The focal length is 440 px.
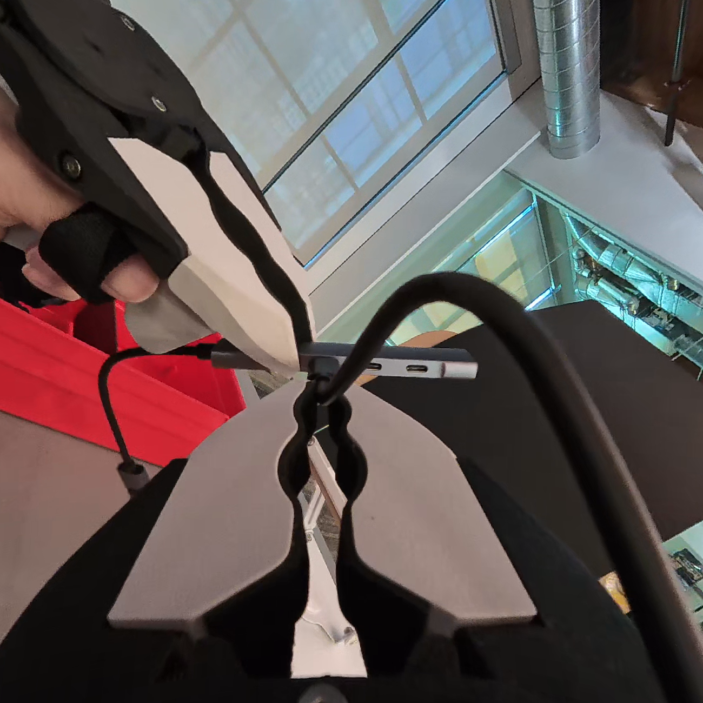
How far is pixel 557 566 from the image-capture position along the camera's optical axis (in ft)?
0.227

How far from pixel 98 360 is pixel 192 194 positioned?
246 mm

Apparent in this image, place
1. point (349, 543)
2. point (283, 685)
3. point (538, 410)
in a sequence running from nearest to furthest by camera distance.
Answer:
point (283, 685) → point (349, 543) → point (538, 410)

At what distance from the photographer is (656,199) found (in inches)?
115.38

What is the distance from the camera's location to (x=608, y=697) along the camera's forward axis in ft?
0.168

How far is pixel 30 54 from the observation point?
0.129 meters

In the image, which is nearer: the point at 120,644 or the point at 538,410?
the point at 120,644

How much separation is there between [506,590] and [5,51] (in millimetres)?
177

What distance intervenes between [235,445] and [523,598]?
6.4cm

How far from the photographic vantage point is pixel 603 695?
51 millimetres

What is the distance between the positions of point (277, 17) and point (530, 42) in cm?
183.5

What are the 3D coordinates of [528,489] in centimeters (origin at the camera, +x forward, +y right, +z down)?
(40.8, 16.7, 13.7)

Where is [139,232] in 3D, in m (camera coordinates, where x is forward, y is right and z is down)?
(0.138, -0.066, -0.035)

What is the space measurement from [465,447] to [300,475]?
376 millimetres

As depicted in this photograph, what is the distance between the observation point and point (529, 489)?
40.8cm

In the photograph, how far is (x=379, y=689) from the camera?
0.154 feet

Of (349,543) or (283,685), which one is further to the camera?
(349,543)

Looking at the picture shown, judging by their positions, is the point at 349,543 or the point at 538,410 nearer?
the point at 349,543

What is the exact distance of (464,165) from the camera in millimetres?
3648

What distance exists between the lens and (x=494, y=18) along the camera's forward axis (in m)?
3.239

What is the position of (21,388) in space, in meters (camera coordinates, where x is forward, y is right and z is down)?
(0.335, -0.266, 0.034)

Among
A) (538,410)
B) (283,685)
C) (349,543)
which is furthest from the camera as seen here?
(538,410)

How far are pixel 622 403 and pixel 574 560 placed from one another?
48.9 cm
